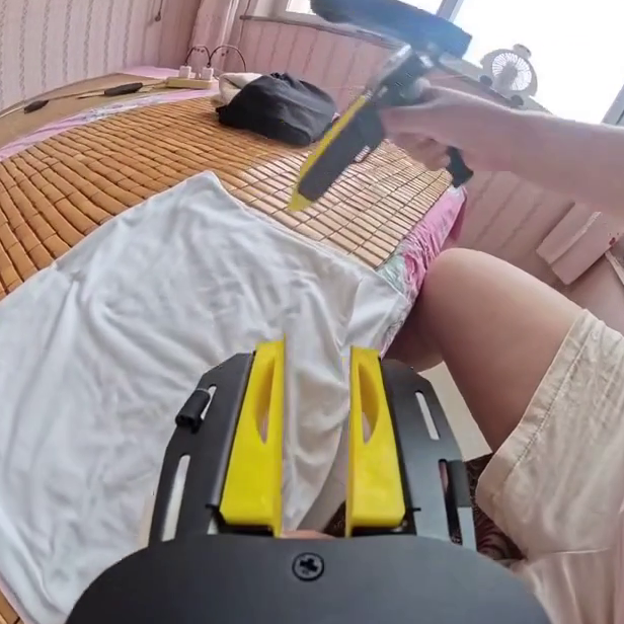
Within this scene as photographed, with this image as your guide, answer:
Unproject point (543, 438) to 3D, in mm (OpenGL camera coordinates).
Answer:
(218, -112, -197)

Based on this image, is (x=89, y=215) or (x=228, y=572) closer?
(x=228, y=572)

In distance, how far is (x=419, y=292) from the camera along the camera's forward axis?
0.457m

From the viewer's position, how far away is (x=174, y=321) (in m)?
0.251

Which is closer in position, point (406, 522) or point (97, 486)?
point (406, 522)

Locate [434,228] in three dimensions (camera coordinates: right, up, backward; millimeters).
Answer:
(249, 176, -548)

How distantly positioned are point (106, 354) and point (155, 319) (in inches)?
2.20

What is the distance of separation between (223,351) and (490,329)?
322 mm

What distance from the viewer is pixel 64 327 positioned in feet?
0.708

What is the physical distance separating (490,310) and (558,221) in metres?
1.352

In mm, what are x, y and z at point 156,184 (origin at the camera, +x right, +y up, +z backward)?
(-242, 204, -390)

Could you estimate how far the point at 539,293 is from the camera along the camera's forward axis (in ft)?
1.012

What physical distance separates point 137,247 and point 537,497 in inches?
19.11

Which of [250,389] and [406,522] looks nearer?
[406,522]

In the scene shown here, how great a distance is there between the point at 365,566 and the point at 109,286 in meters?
0.321

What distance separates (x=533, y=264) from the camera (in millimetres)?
1289

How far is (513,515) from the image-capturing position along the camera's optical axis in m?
0.181

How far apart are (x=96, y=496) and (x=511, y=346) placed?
1.431 ft

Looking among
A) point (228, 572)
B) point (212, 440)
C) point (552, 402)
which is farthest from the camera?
point (552, 402)

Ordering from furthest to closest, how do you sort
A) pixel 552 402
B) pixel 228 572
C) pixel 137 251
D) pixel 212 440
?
pixel 137 251 → pixel 552 402 → pixel 212 440 → pixel 228 572

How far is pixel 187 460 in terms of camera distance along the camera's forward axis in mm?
67

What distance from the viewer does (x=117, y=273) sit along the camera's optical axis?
270 millimetres

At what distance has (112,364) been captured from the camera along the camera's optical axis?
0.210 meters
